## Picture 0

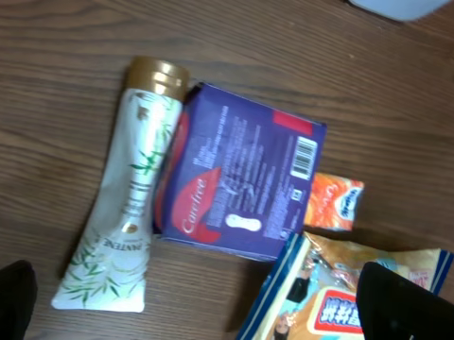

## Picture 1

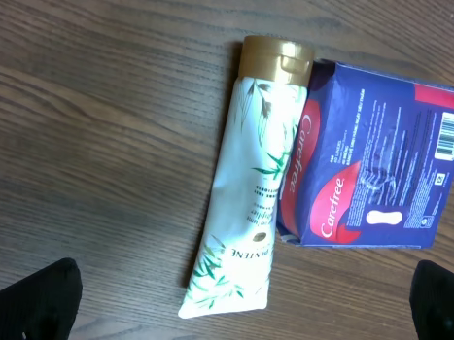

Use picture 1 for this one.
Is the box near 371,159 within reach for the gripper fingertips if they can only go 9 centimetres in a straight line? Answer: no
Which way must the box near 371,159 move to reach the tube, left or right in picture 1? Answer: left
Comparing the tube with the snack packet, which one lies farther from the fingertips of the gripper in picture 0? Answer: the snack packet
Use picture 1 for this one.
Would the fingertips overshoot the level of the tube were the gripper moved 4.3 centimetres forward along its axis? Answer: no
